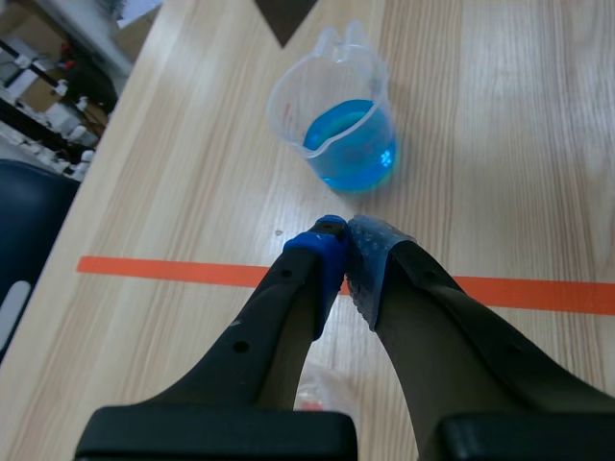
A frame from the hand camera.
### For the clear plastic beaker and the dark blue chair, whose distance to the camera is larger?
The dark blue chair

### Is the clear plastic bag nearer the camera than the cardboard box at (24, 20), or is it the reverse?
The clear plastic bag

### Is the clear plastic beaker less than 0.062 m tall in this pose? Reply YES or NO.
NO

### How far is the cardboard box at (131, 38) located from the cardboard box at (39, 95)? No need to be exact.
About 0.54 m

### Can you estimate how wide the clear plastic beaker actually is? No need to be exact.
About 0.11 m

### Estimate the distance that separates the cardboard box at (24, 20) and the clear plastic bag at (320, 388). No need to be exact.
About 2.43 m

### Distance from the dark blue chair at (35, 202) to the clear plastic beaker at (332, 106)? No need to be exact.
About 0.47 m

